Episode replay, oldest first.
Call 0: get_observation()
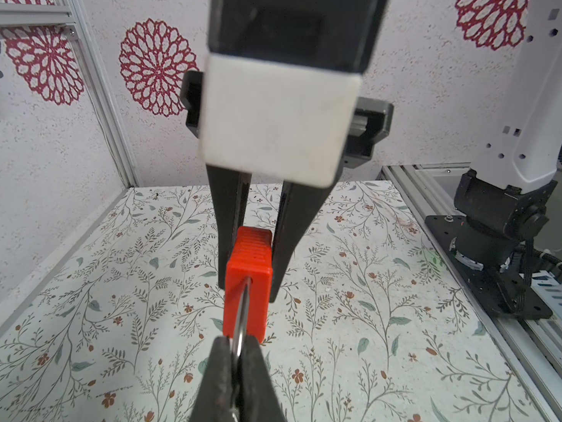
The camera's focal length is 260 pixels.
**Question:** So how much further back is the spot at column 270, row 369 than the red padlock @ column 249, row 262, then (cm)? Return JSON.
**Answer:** {"answer_cm": 21.6}

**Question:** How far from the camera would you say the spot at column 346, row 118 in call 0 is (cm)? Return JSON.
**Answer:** {"answer_cm": 5.6}

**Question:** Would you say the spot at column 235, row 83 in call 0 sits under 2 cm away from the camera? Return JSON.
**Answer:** {"answer": false}

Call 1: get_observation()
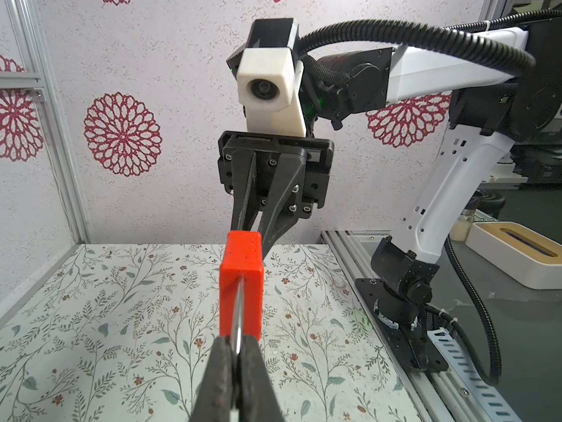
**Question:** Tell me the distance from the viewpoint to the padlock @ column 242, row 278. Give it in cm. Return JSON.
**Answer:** {"answer_cm": 11.6}

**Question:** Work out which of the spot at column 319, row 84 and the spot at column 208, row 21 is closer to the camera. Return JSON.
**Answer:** {"answer": "spot at column 319, row 84"}

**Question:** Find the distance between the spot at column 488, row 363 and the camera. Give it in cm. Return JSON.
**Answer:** {"answer_cm": 49.6}

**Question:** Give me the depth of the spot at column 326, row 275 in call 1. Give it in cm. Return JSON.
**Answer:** {"answer_cm": 64.3}

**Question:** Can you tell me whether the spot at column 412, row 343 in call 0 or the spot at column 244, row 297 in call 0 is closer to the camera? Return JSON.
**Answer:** {"answer": "spot at column 244, row 297 in call 0"}

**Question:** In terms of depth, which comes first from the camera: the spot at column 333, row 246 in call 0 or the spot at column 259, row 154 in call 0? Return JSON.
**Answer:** {"answer": "spot at column 259, row 154 in call 0"}

